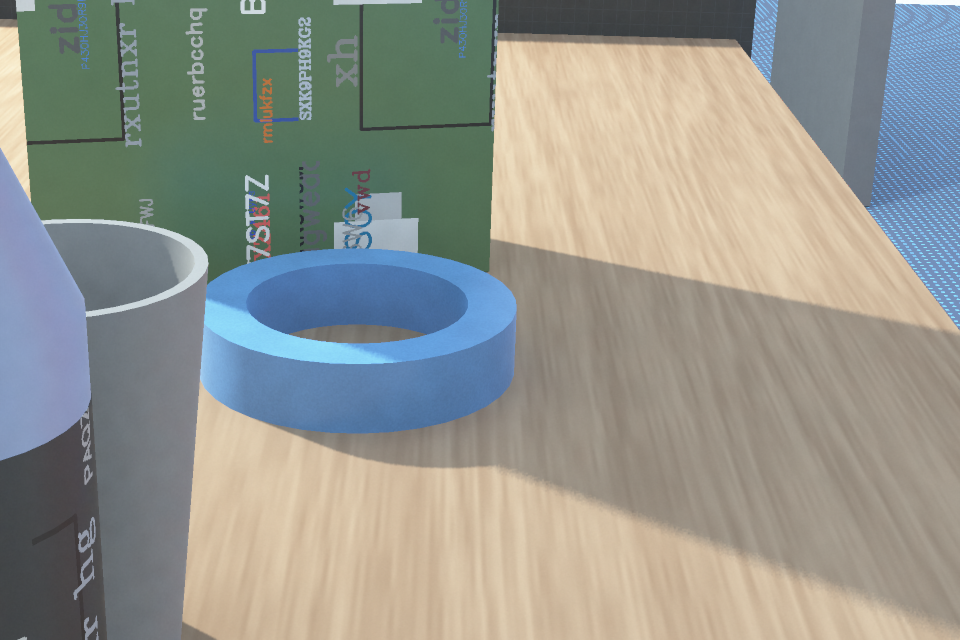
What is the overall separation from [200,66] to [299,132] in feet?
0.147

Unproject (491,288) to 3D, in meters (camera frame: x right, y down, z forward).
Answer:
(0.004, -0.011, 0.568)

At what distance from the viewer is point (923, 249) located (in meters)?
2.690

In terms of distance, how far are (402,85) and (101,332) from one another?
0.299 meters

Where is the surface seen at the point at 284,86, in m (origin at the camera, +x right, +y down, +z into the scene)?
(-0.073, -0.087, 0.602)

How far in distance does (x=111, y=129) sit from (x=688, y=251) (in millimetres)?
247

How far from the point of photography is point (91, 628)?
29.3 centimetres

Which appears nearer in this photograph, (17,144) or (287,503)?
(287,503)

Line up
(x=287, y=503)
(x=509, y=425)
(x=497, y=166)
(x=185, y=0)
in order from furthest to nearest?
(x=497, y=166)
(x=185, y=0)
(x=509, y=425)
(x=287, y=503)

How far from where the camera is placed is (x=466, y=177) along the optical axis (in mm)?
635

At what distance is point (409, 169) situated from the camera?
62.7 centimetres

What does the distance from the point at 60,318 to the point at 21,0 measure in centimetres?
32.9

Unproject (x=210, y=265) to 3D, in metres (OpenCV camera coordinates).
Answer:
(-0.104, -0.021, 0.620)

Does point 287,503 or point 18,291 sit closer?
point 18,291

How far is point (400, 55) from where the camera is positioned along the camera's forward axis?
0.609m

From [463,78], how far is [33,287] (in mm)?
371

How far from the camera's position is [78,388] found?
0.910 feet

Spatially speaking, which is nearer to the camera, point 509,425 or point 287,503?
point 287,503

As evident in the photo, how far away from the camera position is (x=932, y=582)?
1.432ft

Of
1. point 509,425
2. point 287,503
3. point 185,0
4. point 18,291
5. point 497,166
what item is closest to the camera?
point 18,291

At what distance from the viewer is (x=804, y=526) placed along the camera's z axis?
1.521 feet

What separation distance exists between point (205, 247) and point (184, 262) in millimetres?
245

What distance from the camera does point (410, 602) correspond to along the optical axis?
1.375ft
